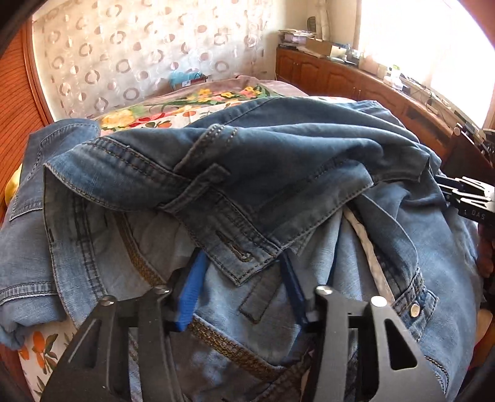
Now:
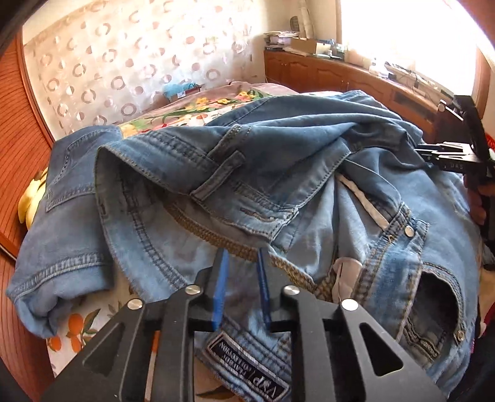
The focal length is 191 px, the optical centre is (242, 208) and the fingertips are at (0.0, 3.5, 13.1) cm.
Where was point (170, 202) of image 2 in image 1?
[126, 230]
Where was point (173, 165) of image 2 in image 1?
[129, 188]
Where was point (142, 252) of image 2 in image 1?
[89, 295]
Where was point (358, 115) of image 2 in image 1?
[375, 131]
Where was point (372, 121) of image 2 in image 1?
[391, 141]
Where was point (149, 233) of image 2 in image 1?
[99, 269]
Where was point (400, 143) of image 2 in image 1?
[422, 174]
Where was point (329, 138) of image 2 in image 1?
[339, 155]
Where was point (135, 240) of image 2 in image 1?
[82, 278]
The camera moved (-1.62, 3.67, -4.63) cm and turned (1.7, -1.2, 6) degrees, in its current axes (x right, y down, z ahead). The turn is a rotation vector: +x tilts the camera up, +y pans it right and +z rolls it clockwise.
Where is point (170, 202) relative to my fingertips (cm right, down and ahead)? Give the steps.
Match in image 1: (126, 230)
Lens distortion: too large to triangulate
Depth by eye ~ 17.8 cm
Right of the camera ~ -7.1 cm
Down from the camera ~ -0.6 cm
From the fingertips = (right, down, depth) - fingertips = (-7.1, -0.6, 17.8) - (0.0, 3.5, 13.1) = (-7.1, -4.1, 4.7) cm
Between the fingers? no
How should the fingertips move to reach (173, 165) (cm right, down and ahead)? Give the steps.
Match in image 1: (129, 188)
Lens distortion: too large to triangulate
Depth by eye ~ 14.4 cm
Right of the camera ~ -5.6 cm
Down from the camera ~ -3.4 cm
From the fingertips = (right, down, depth) - fingertips = (-5.6, -3.4, 14.4) - (0.0, 3.5, 13.1) = (-5.6, -6.9, 1.3) cm
Between the fingers? no
